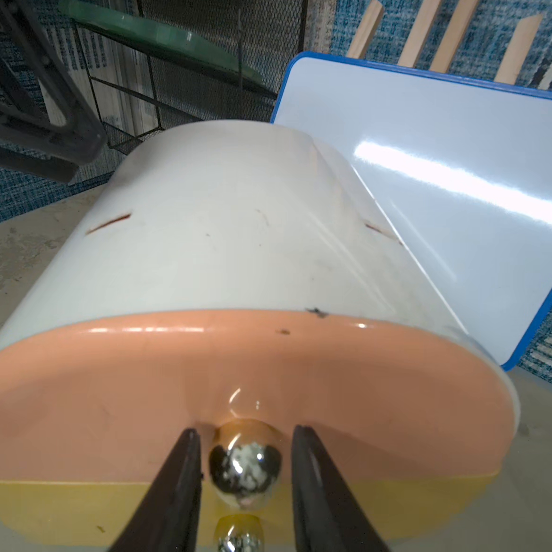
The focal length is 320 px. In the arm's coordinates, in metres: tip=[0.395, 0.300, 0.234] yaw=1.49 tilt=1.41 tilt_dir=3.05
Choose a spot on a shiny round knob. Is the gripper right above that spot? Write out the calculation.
Shiny round knob: pixel (244, 469)
Going straight down, the gripper lands at: (250, 447)
Offset right in the image ≈ -0.003 m
Offset up in the image ≈ -0.005 m
Image right, in the arm's axes = (cos(yaw), sin(yaw)) = (cos(1.49), sin(1.49)) = (0.081, 0.997)
Image up, in the arm's axes = (-sin(yaw), cos(yaw)) = (-0.997, 0.081)
Move = offset right × image right + offset up × image up = -0.003 × (0.081, 0.997) + (-0.005) × (-0.997, 0.081) = (0.005, -0.003) m
Target = tip + move = (0.395, 0.300) + (0.005, -0.003) = (0.400, 0.297) m
Length of the move = √(0.005² + (-0.003)²) = 0.006 m
Lined up (within 0.02 m)? 0.006 < 0.02, so yes
